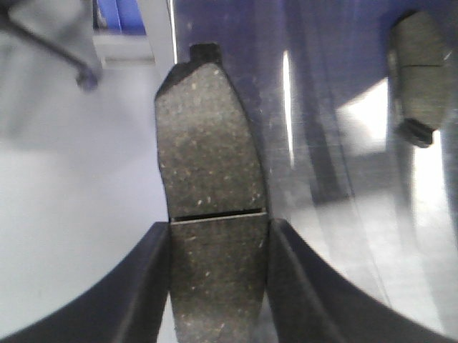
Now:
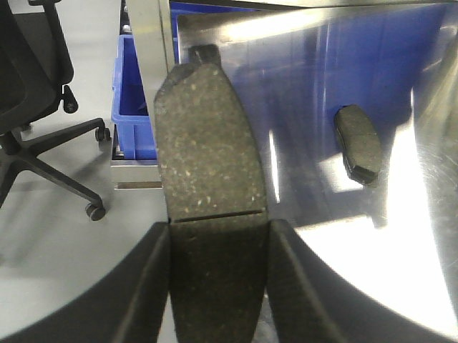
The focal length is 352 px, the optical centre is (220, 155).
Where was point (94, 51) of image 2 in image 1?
out of view
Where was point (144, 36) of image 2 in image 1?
out of view
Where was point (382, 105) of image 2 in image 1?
out of view
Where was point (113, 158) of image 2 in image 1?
[95, 30]
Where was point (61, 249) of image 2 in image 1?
[56, 123]
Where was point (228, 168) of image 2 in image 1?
moved
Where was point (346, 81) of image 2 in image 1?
out of view
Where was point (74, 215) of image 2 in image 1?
[64, 86]
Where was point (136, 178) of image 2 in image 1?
[125, 55]
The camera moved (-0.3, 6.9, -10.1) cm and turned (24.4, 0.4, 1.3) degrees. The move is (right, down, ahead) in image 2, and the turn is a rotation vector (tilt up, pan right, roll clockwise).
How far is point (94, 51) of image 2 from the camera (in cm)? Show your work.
In image 1: out of view, so can't triangulate
Depth: about 174.1 cm
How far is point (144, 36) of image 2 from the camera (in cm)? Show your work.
In image 1: out of view, so can't triangulate
Depth: about 57.6 cm
